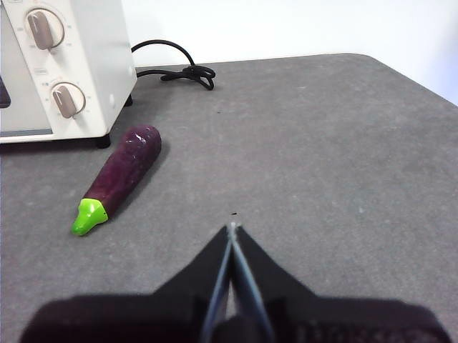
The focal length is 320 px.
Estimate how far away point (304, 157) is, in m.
0.40
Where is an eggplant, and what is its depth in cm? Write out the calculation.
Pixel: (137, 150)
Opposite edges: (100, 171), (130, 191)
Apparent span = sqrt((130 - 100)^2 + (191 - 171)^2) = 36 px
Actual span: about 3.6 cm
Depth = focal length * actual span / apparent span = 320 * 3.6 / 36 = 32.0 cm
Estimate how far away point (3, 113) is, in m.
0.37
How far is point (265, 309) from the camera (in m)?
0.07
